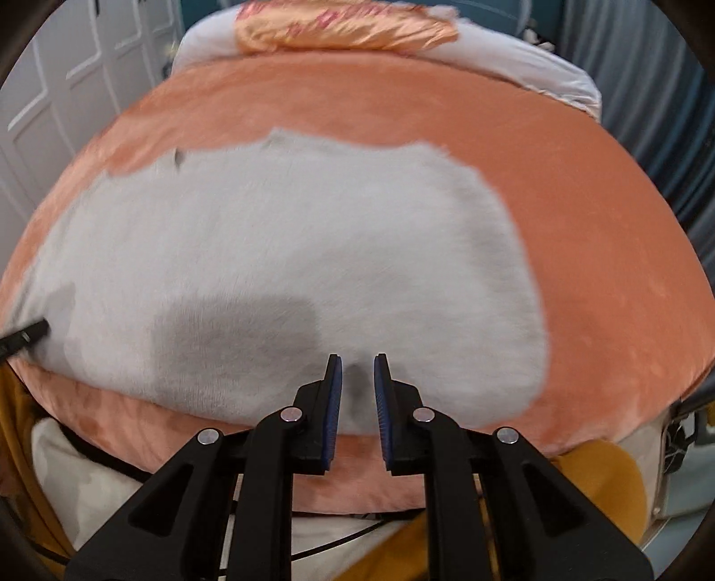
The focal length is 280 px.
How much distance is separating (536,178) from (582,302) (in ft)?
0.626

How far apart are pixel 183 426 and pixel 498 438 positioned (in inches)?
7.00

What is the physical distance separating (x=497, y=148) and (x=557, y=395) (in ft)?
1.090

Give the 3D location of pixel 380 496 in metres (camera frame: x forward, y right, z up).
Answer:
(0.129, 0.014, -0.120)

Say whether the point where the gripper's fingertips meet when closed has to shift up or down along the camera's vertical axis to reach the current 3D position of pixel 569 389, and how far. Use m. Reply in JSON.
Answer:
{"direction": "down", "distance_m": 0.039}

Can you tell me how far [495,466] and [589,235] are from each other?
1.082 ft

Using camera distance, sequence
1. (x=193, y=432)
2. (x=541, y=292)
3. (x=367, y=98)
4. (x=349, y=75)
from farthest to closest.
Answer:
(x=349, y=75)
(x=367, y=98)
(x=541, y=292)
(x=193, y=432)

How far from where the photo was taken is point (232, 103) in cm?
38.7

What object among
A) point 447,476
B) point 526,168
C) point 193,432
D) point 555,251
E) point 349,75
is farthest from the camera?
point 349,75

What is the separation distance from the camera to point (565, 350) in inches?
6.74

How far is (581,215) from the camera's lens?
0.858 feet

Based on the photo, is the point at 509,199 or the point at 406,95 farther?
the point at 406,95

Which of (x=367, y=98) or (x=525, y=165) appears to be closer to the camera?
(x=525, y=165)

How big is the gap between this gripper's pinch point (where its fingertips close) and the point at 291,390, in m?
0.037

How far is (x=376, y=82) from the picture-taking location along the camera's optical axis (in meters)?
0.437

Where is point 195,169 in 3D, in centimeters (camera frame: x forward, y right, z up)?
(26.1, -18.9, 14.4)

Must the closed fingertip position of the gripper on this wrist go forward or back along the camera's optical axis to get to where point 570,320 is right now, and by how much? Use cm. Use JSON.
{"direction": "forward", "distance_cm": 5.5}

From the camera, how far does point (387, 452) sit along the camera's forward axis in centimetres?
6.9

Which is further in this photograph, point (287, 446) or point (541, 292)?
point (541, 292)

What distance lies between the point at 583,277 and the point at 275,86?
0.598m

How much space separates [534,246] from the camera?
0.224 meters

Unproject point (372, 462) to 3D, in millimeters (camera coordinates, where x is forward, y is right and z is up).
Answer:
(139, 9, -100)

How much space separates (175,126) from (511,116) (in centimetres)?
65.1

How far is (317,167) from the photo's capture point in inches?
9.78

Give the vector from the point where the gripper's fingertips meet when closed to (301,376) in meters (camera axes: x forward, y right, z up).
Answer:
(0.007, -0.029, -0.007)

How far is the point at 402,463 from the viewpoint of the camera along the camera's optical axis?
6.5cm

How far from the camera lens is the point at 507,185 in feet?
0.892
